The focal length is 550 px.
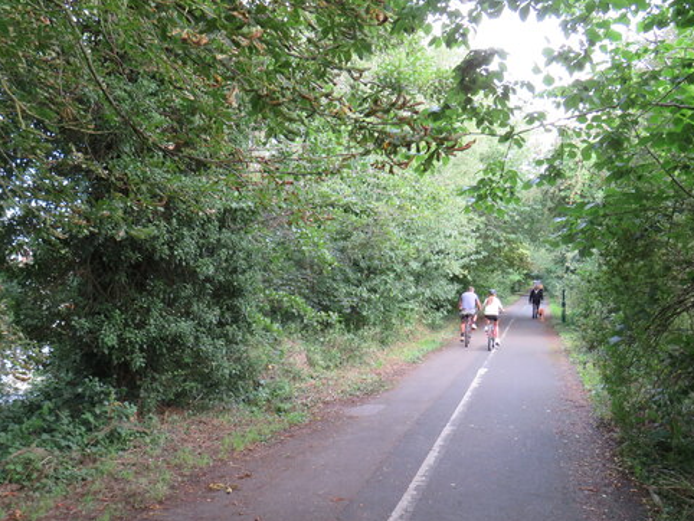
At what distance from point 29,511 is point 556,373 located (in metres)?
11.7

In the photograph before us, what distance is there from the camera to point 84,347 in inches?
301

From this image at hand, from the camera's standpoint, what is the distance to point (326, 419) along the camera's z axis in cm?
892

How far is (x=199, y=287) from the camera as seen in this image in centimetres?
835

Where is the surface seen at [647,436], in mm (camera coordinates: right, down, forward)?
(3722, 2191, 6881)

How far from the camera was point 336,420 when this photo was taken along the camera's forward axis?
8.83 meters

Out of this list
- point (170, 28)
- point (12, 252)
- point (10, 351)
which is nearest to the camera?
point (170, 28)

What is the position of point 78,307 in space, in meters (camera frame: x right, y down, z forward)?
(-3.68, 0.64, 7.42)

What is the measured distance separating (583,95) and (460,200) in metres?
11.4

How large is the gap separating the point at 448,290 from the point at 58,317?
15.7m

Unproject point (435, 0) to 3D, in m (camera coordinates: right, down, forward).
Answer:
(0.83, -2.45, 5.20)

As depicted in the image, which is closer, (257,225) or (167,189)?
(167,189)

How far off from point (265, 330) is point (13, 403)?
4.28 meters

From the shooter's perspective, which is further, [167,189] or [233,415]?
[233,415]

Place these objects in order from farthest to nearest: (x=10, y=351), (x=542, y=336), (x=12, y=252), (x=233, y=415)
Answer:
(x=542, y=336), (x=233, y=415), (x=12, y=252), (x=10, y=351)

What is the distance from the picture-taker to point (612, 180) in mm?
5715

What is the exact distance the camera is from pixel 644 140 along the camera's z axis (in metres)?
5.30

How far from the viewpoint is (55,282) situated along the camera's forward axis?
750 cm

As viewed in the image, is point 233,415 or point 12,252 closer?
point 12,252

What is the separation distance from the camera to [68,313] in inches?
293

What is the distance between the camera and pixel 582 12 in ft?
16.3

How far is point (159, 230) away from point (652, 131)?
578 centimetres

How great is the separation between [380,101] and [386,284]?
11838 millimetres
